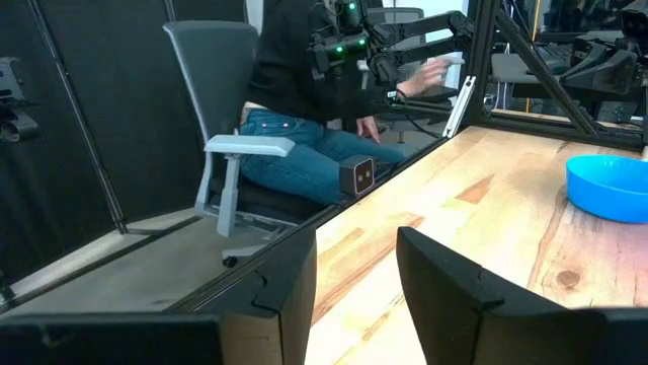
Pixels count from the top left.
- What advance is still needed to bring the fingertips level with the blue bowl at pixel (x=609, y=188)? Report lengths in m. A rough figure will do. Just the number.
= 0.26
- Does reaching the blue bowl at pixel (x=609, y=188) mean moving the hand left or right?
= right
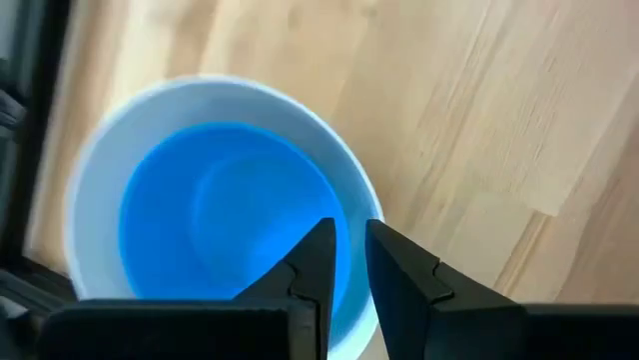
- What advance is still needed to bring the fingertips level with the blue bowl at pixel (x=230, y=195)? Report lengths in m. A rough figure will do. Just the number.
= 0.09
- Does reaching the blue bowl at pixel (x=230, y=195) mean moving the hand left or right?
= left
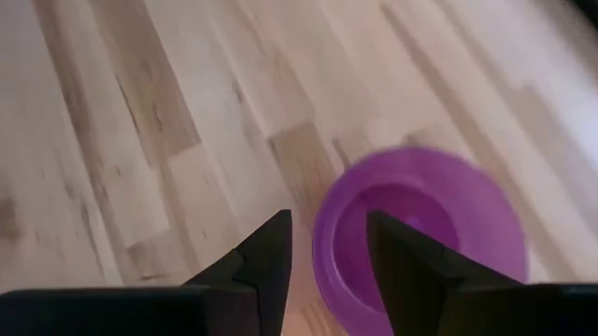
- What advance is still needed to bring the fingertips level with the purple bowl at pixel (x=414, y=182)? Report lengths in m. A rough figure will do. Just the number.
= 0.11
- Does reaching the purple bowl at pixel (x=414, y=182) mean moving the hand left or right?
= right
